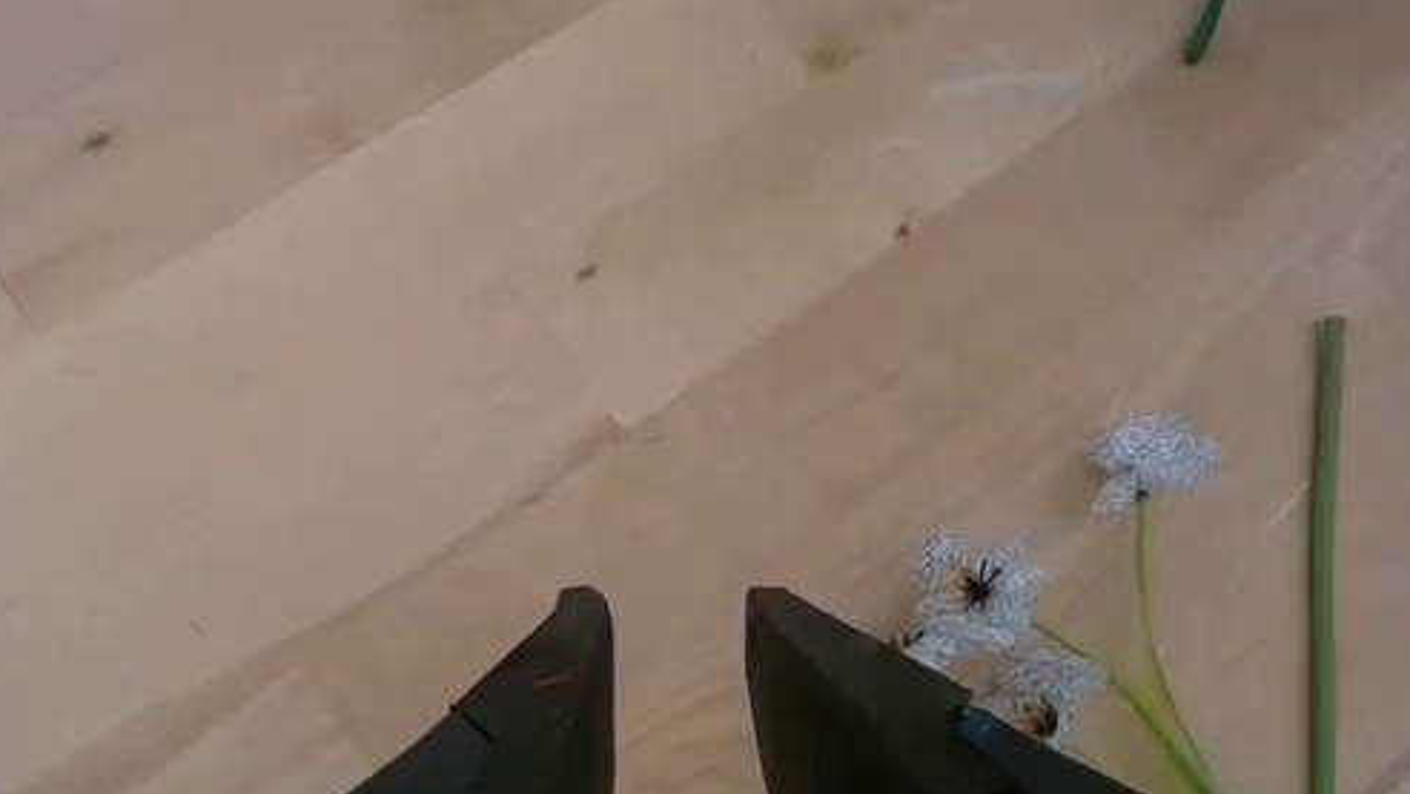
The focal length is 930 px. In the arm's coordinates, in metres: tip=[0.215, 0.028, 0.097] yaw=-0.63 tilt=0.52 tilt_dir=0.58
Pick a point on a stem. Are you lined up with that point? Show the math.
Stem: at (1328, 428)
Spot straight below the gripper: (538, 622)
Error right in the image ≈ 0.219 m
Error up in the image ≈ 0.052 m
Image right, in the arm's axes = (cos(yaw), sin(yaw)) = (cos(-0.63), sin(-0.63)) = (0.808, -0.589)
Image up, in the arm's axes = (-sin(yaw), cos(yaw)) = (0.589, 0.808)
Move = error right · image right + error up · image up = 0.219 · (0.808, -0.589) + 0.052 · (0.589, 0.808) = (0.208, -0.087) m
Goal = tip + move = (0.215, 0.028) + (0.208, -0.087) = (0.423, -0.059) m
Distance to move = √(0.208² + (-0.087)²) = 0.225 m
Lined up (within 0.02 m)? 0.225 ≥ 0.02, so no
